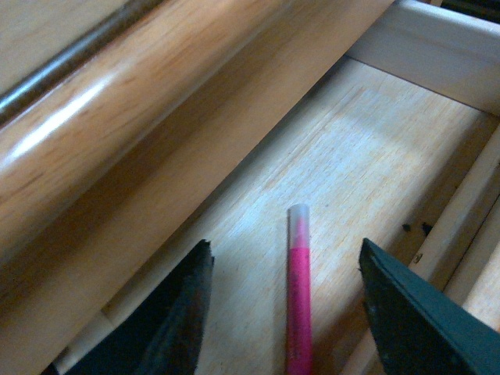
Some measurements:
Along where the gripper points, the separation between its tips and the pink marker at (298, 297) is seven centimetres.
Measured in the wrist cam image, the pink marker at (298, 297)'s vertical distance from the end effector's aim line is eleven centimetres down.
